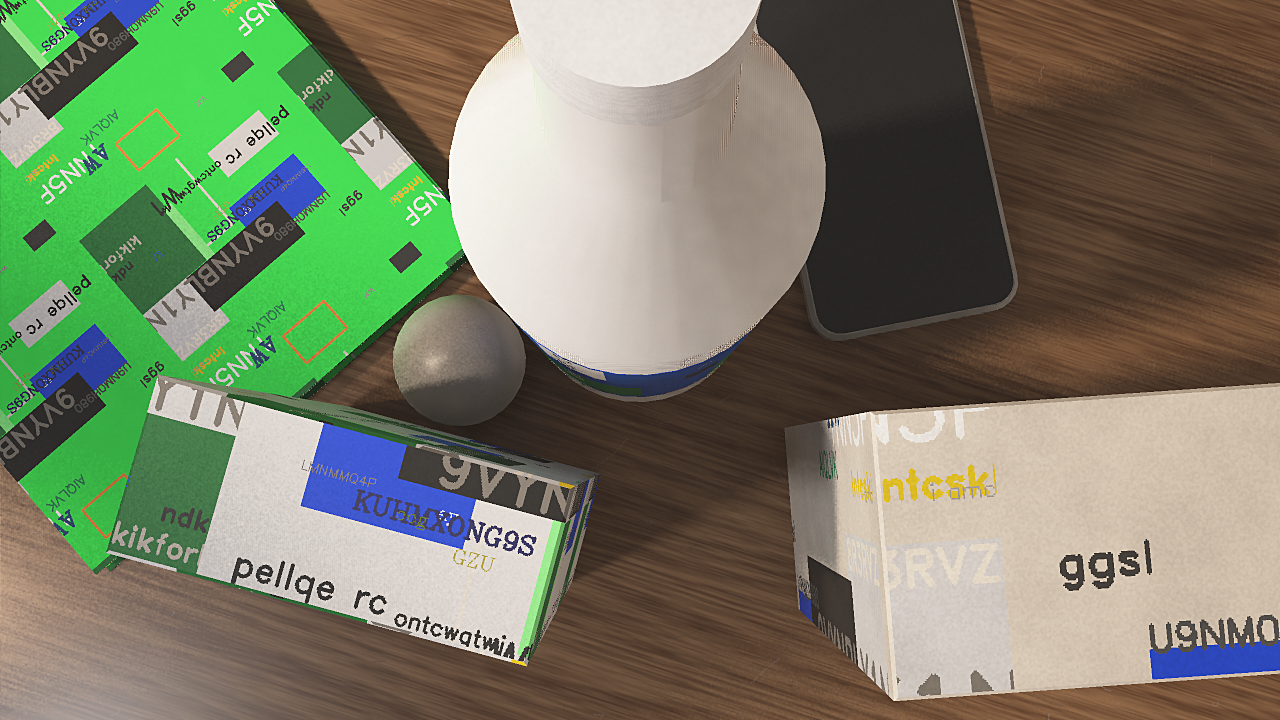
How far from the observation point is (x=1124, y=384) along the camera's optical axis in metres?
0.445

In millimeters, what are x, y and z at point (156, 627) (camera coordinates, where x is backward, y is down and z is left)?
(-438, 90, 163)

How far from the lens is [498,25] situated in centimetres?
45.4

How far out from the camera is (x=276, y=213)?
436mm

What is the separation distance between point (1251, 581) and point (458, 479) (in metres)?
0.168

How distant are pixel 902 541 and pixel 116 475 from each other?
0.905 feet

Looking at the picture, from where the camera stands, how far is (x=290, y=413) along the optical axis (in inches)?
10.53

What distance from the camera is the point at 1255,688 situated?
437 millimetres

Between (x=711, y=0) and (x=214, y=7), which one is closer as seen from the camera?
(x=711, y=0)

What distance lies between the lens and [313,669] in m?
0.437

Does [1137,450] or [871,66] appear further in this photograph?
[871,66]

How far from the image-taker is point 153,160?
1.435 feet

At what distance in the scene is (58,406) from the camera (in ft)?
1.415

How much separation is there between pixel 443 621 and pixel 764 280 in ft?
0.311

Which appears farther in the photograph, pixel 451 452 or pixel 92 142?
pixel 92 142

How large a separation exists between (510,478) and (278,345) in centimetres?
19.3

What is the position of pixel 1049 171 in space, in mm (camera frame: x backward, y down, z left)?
(-450, -65, -142)

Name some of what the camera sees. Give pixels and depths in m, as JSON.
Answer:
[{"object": "box", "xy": [354, 515], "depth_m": 0.266}]
